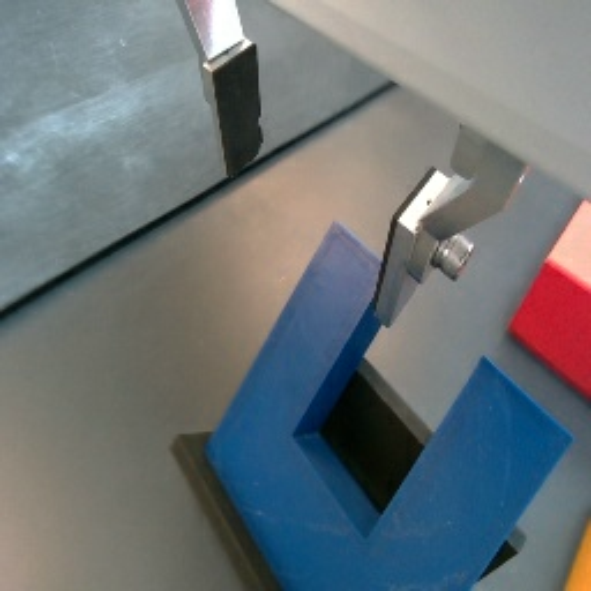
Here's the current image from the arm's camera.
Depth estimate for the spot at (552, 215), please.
0.312 m.
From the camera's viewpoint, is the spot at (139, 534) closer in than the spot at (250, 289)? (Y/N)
Y.
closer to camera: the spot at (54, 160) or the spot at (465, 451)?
The spot at (465, 451).
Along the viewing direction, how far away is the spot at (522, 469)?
0.111 m.
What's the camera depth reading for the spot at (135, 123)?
0.278 m.
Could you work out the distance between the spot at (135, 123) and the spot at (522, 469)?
0.291 m.
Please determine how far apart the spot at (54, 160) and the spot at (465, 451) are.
0.281 m.
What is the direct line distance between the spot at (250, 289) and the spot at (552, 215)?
0.269 m.
